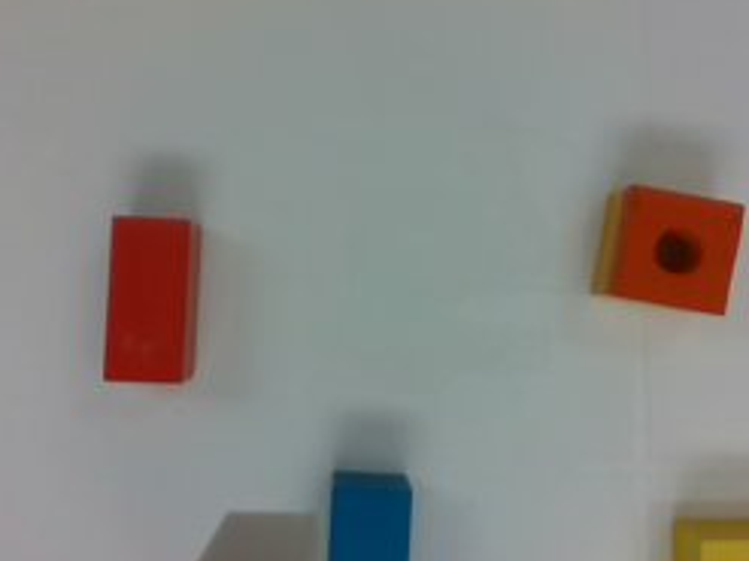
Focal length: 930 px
Q: Is the red block seen at [153, 298] to the right of the orange holed block seen at [668, 250] or to the left of it, in the image? Return JSON.
A: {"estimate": "left"}
Q: Does the red block seen at [153, 298] measure narrower than 72 mm? Return JSON.
A: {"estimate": true}
